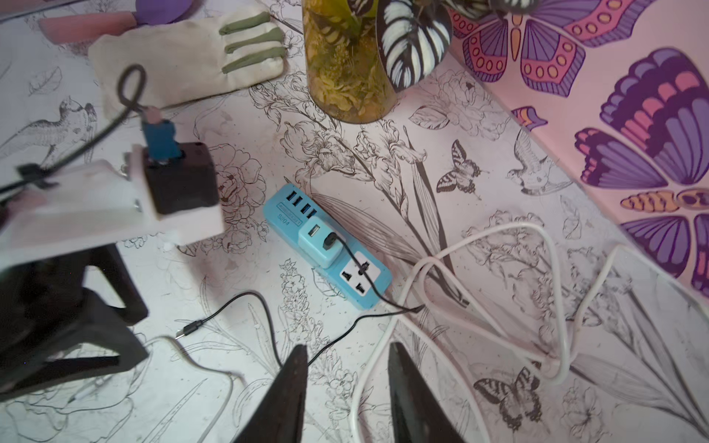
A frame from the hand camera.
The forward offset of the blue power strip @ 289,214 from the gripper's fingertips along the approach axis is 19 cm.
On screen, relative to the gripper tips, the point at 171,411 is lower.
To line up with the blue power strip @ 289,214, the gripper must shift left.
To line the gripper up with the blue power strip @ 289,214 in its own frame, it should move 7 cm left and 3 cm down.
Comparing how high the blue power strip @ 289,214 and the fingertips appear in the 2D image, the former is higher.
